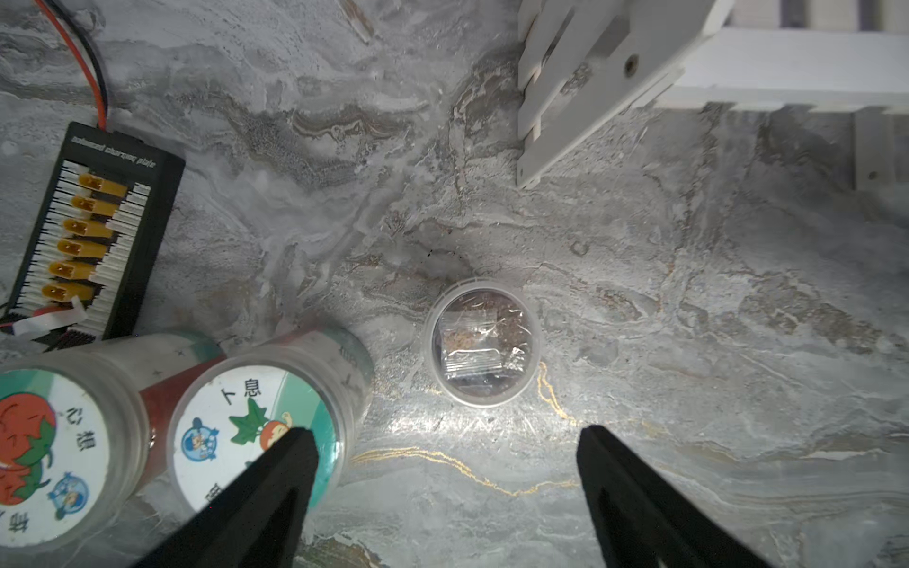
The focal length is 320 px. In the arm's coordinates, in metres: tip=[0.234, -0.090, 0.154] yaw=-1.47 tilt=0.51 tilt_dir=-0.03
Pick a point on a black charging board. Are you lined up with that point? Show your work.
Black charging board: at (94, 235)
Spot straight below the gripper: (437, 366)
Gap right in the image ≈ -0.225 m
Gap up in the image ≈ 0.075 m
Image right, in the arm's axes = (cos(yaw), sin(yaw)) = (cos(-1.47), sin(-1.47)) = (0.101, -0.995)
Image up, in the arm's axes = (-sin(yaw), cos(yaw)) = (0.995, 0.101)
Move = gap right · image right + gap up · image up = -0.225 · (0.101, -0.995) + 0.075 · (0.995, 0.101) = (0.052, 0.231) m
New position = tip + move = (0.234, -0.090) + (0.052, 0.231) = (0.286, 0.141) m
Length of the move = √(0.052² + 0.231²) = 0.237 m
Lined up (within 0.02 m)? 0.237 ≥ 0.02, so no
